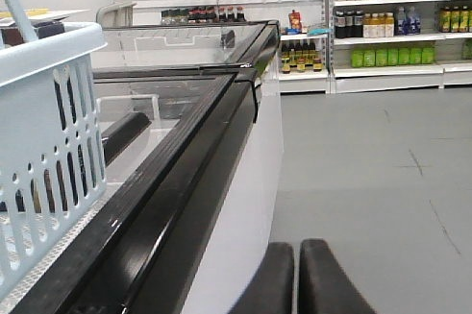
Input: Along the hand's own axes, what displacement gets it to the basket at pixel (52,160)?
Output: Left 17.0 cm, down 5.7 cm and forward 21.4 cm.
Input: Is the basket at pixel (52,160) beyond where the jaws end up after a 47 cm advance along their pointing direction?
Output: No.
